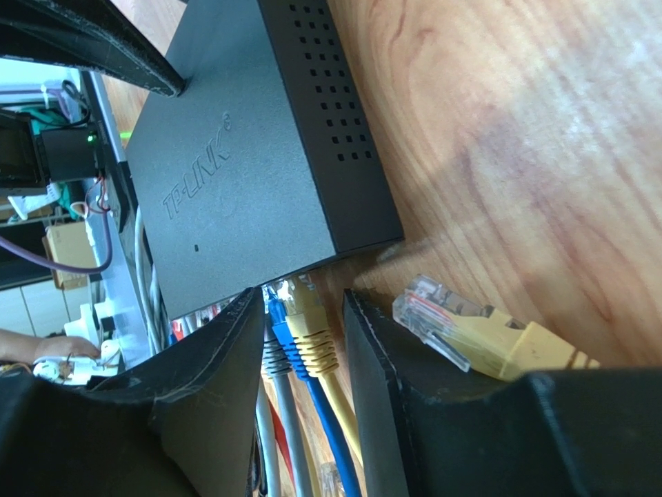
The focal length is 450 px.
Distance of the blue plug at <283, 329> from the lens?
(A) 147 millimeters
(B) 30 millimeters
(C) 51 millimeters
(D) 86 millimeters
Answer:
(A) 147 millimeters
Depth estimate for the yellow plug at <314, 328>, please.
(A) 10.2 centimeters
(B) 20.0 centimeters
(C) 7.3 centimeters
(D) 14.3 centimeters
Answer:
(D) 14.3 centimeters
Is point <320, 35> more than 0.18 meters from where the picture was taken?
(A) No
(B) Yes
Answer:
(A) No
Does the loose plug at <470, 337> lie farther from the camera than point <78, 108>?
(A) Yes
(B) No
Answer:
(B) No
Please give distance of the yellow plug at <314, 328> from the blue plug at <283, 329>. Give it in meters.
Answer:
0.011 meters
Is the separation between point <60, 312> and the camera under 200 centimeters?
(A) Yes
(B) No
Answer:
(B) No
